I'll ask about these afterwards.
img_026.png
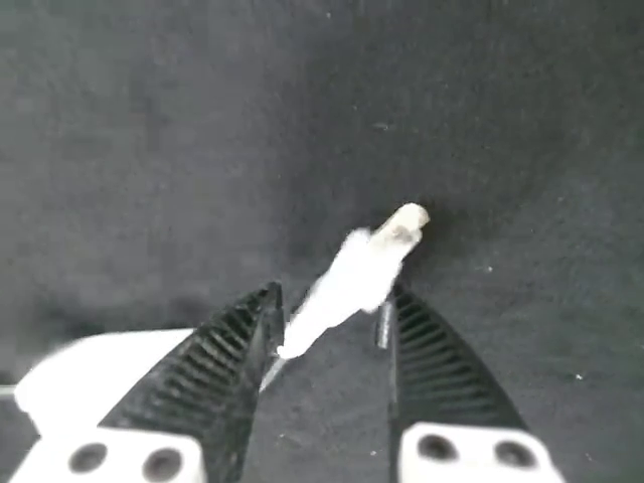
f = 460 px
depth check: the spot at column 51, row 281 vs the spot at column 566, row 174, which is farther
The spot at column 51, row 281

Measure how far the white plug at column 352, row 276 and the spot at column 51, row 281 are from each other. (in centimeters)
Approx. 8.9 cm

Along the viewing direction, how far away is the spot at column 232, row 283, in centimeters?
Approx. 13.2 cm

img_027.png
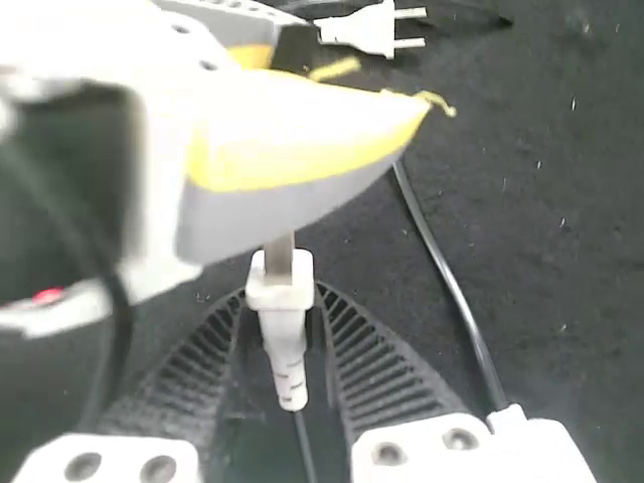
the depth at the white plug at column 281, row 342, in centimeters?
Approx. 12.1 cm

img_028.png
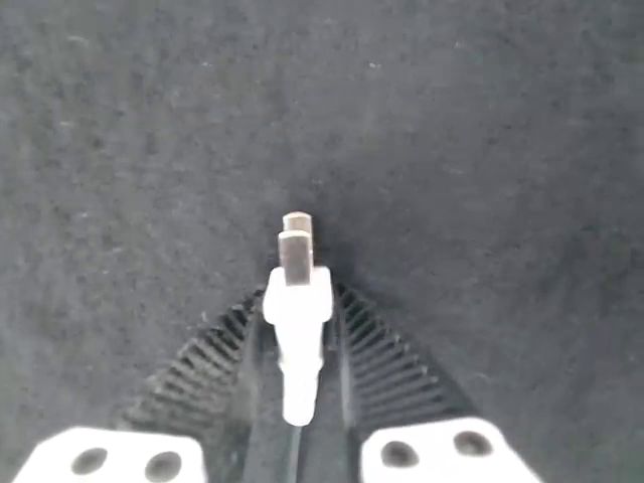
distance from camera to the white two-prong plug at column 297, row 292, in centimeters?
Approx. 10.5 cm

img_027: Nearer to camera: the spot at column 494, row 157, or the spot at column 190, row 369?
The spot at column 190, row 369

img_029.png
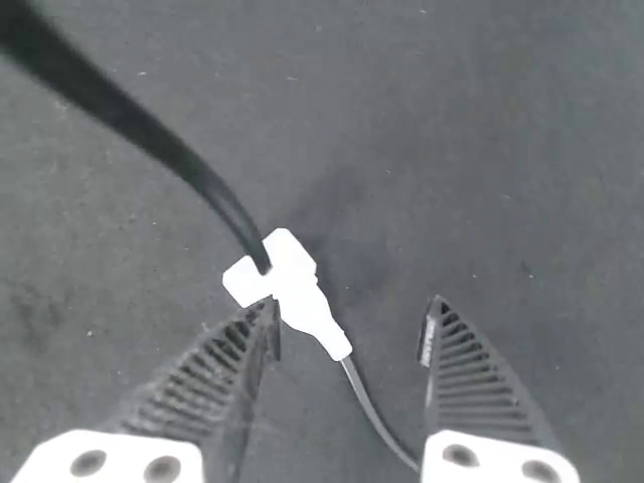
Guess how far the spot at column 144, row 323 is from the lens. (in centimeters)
Approx. 19.3 cm

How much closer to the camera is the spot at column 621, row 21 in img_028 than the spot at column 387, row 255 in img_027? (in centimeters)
9.8 cm

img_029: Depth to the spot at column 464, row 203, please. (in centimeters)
Approx. 19.3 cm

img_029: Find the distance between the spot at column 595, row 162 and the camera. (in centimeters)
Approx. 19.3 cm

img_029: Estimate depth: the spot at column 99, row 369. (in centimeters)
Approx. 19.4 cm

